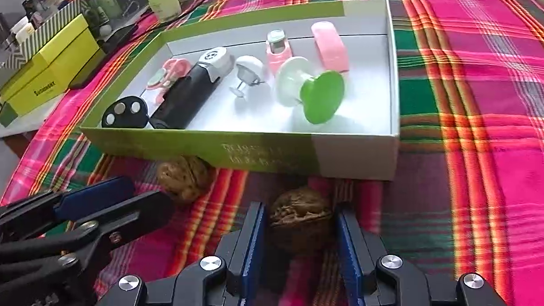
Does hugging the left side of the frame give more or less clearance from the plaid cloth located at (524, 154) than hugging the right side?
More.

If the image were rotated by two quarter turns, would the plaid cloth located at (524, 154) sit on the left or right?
Left.

